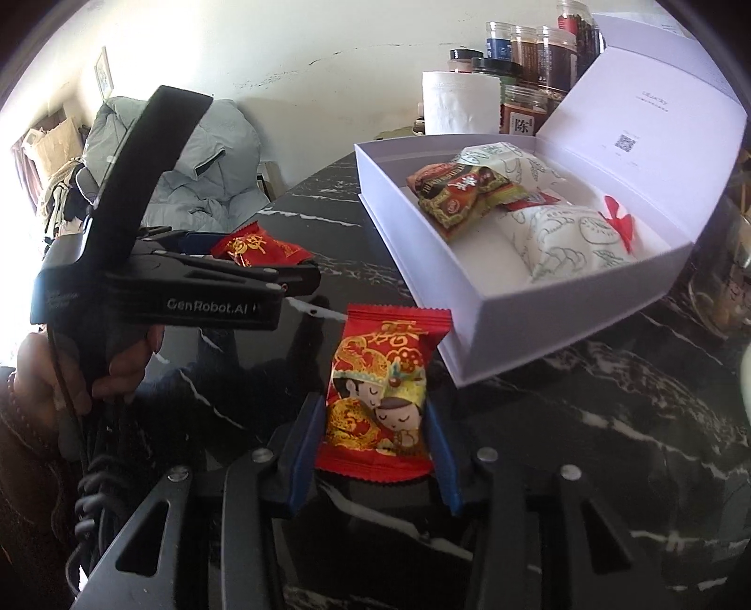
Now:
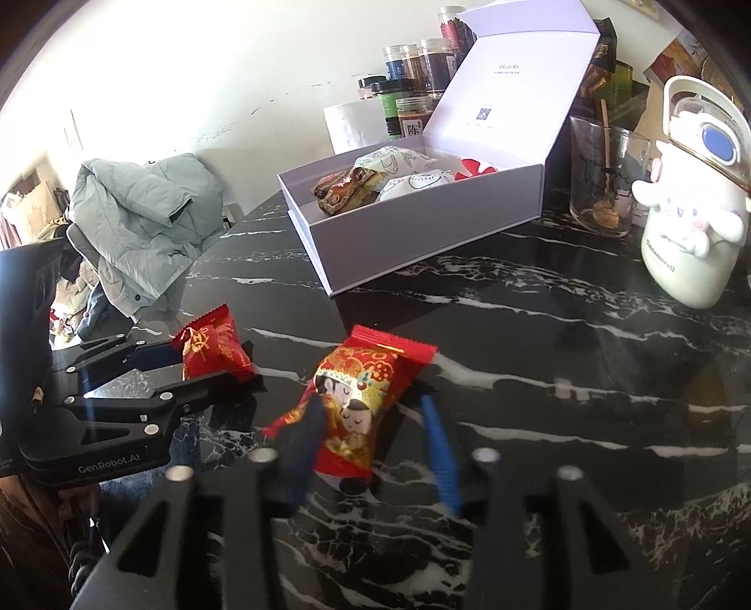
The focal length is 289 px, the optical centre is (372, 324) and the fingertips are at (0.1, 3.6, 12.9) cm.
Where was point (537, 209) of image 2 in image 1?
[670, 284]
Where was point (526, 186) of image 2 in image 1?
[675, 265]
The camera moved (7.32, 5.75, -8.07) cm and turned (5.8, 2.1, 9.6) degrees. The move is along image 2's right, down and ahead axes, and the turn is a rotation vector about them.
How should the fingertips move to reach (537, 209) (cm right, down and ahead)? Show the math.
Same point in image 1: (670, 284)
Lens distortion: too large to triangulate
Estimated depth ≈ 23.5 cm
Right of the camera ≈ 16.3 cm
Down from the camera ≈ -11.4 cm
Offset = (right, down, depth) − fingertips = (16.3, -11.4, 23.5) − (0.1, 3.6, 12.9) = (16.2, -15.0, 10.6) cm
Is that point where the fingertips would close? no
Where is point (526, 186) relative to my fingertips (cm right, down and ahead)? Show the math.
Same point in image 1: (675, 265)
Lens distortion: too large to triangulate
Estimated depth ≈ 21.4 cm
Right of the camera ≈ 14.0 cm
Down from the camera ≈ -12.5 cm
Offset = (right, down, depth) − fingertips = (14.0, -12.5, 21.4) − (0.1, 3.6, 12.9) = (13.9, -16.1, 8.5) cm
Is that point where the fingertips would close? no
